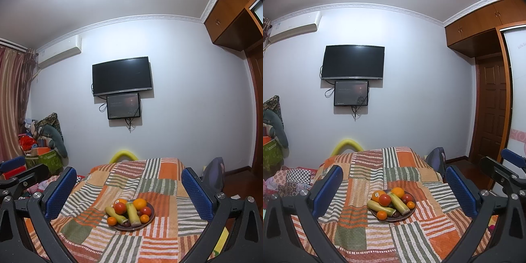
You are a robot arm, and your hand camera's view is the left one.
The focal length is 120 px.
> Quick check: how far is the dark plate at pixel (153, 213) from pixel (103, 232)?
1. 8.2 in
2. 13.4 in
1.
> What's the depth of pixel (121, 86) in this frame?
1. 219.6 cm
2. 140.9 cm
2.
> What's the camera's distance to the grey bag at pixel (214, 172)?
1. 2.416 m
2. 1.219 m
2.
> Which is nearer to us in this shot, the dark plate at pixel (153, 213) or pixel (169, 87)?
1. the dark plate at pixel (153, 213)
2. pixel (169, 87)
1.
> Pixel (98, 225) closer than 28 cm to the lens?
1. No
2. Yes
1.
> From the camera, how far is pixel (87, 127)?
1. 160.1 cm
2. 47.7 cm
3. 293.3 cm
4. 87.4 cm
1.
